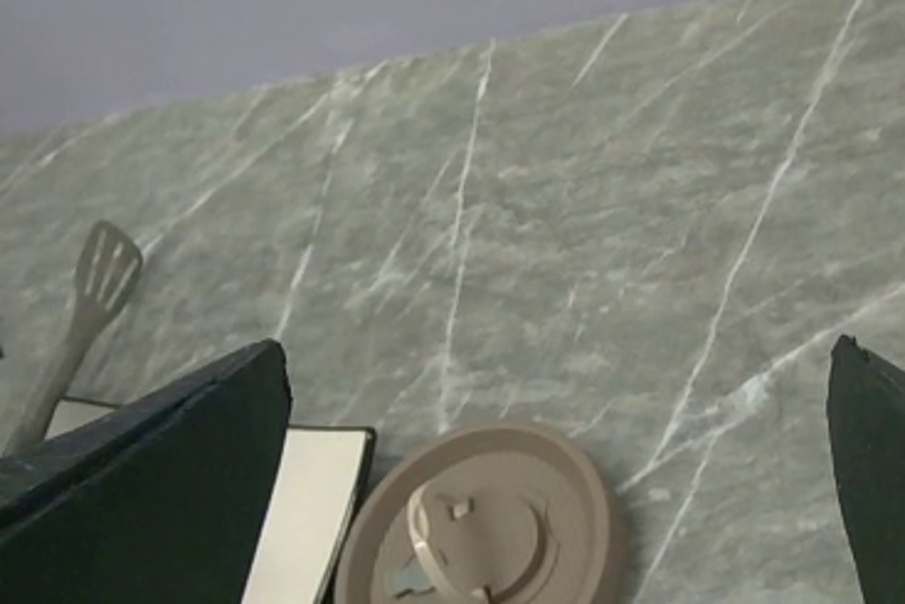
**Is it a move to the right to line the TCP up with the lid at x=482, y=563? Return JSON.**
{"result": false}

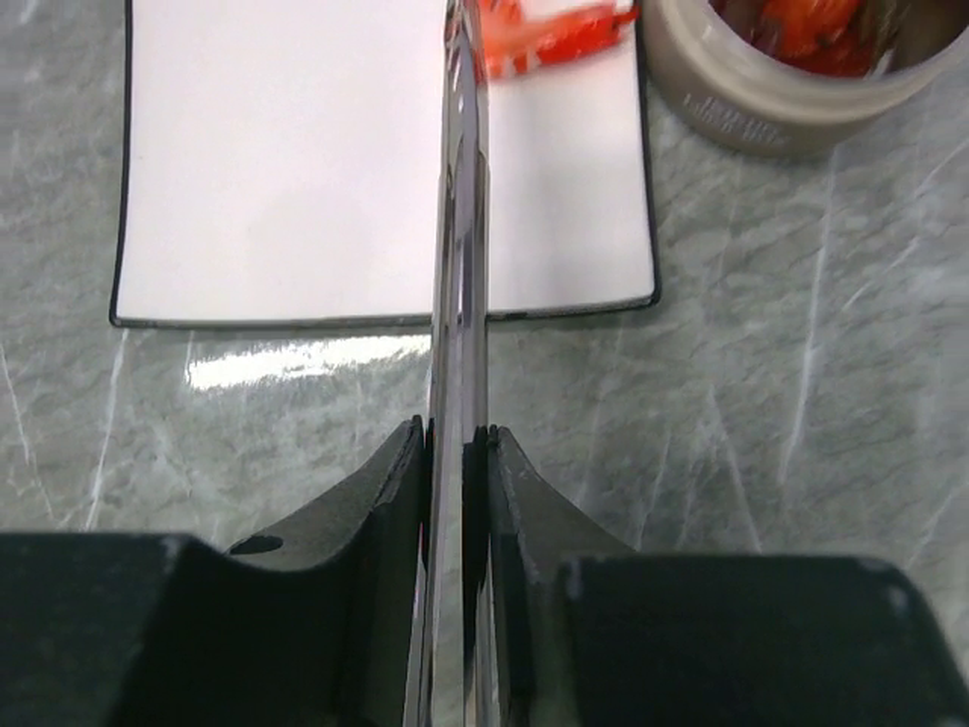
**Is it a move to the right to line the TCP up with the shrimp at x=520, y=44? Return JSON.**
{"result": true}

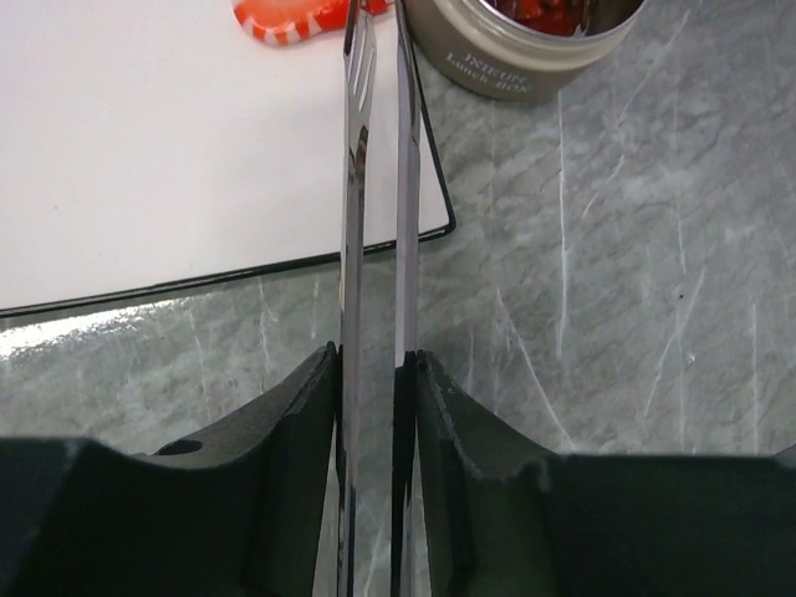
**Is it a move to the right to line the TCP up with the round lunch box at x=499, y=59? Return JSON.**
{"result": true}

